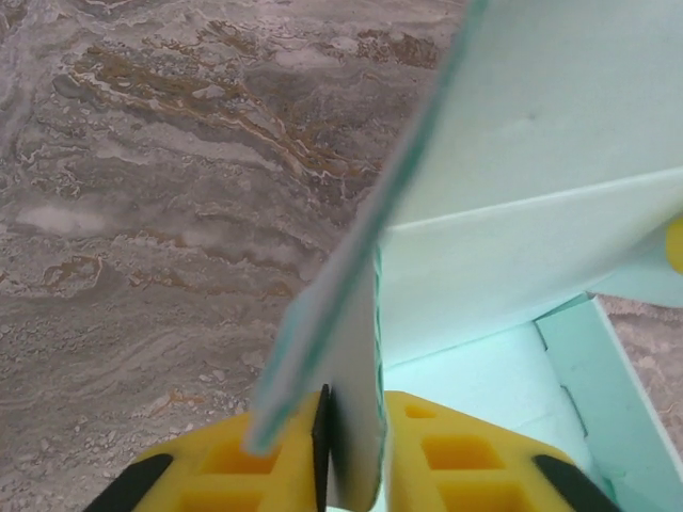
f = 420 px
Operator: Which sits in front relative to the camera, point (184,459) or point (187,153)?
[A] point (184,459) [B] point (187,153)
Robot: A
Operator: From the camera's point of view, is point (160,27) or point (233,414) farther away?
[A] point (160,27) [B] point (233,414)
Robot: A
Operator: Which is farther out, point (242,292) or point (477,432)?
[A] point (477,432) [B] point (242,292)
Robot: B
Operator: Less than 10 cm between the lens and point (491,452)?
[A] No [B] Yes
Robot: B
